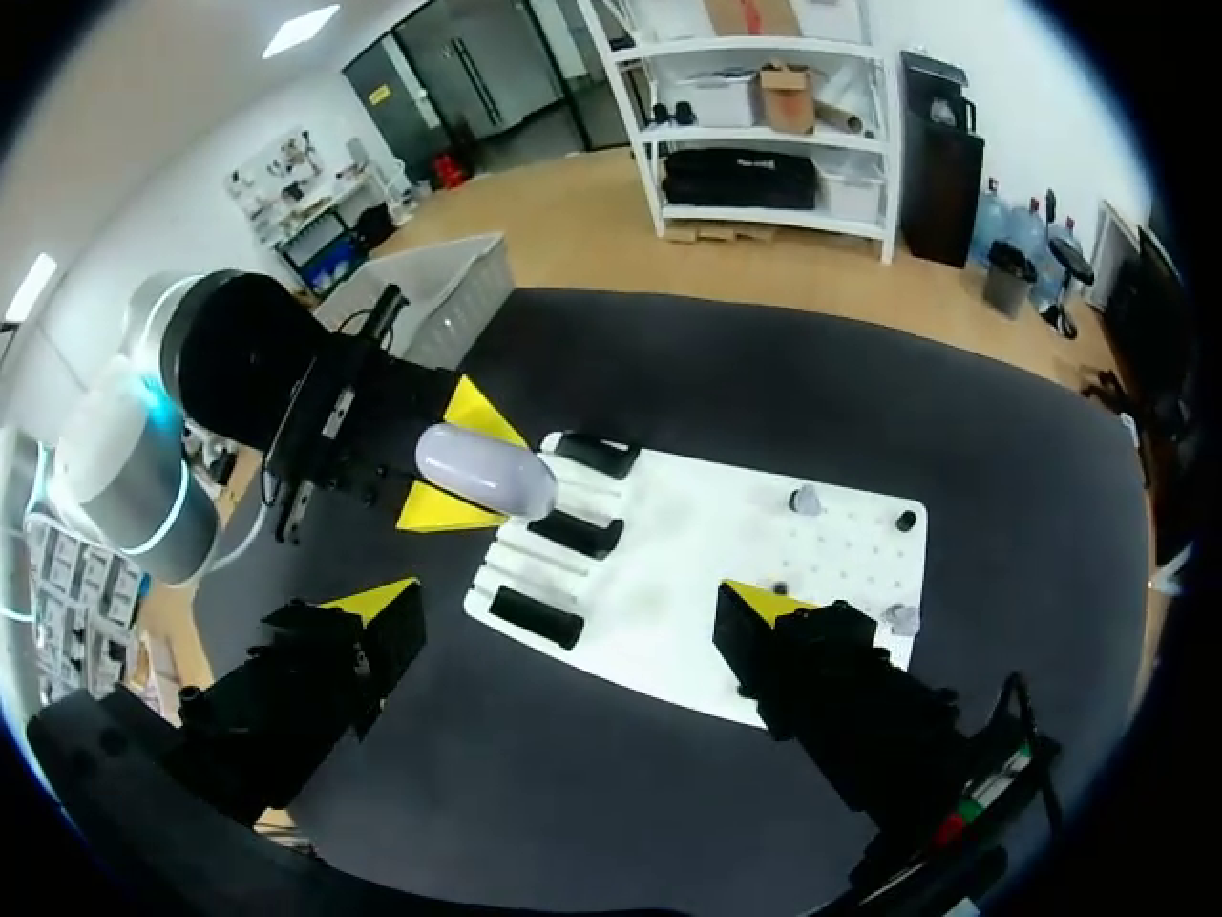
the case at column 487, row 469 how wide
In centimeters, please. It measures about 2.3 centimeters.
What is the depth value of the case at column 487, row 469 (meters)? The camera is 0.128 meters from the case at column 487, row 469.
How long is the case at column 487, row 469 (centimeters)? Best guess, 5.1 centimeters.
